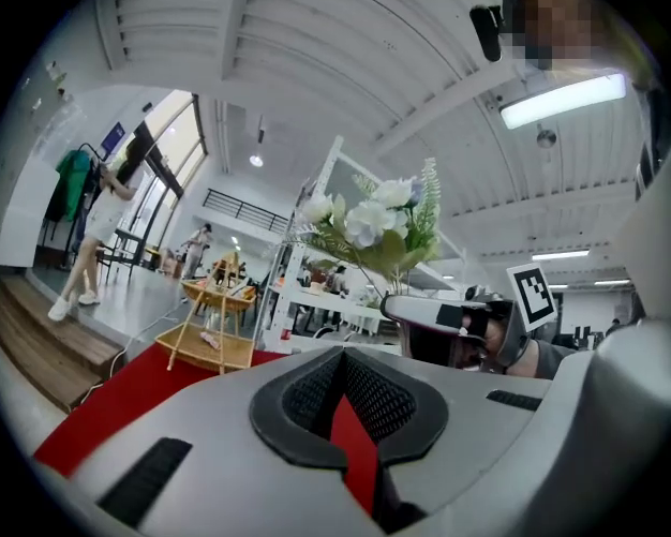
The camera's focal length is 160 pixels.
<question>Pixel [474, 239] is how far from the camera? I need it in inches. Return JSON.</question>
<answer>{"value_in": 110.5}</answer>
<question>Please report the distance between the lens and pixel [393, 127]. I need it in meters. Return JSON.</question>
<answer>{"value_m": 1.352}</answer>
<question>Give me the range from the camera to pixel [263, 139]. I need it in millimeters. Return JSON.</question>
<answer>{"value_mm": 3817}</answer>
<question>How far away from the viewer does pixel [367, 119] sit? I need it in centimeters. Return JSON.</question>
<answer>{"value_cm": 135.7}</answer>
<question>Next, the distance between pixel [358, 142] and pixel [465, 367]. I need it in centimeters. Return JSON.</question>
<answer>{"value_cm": 222.7}</answer>
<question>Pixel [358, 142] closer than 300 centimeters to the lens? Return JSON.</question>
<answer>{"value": true}</answer>
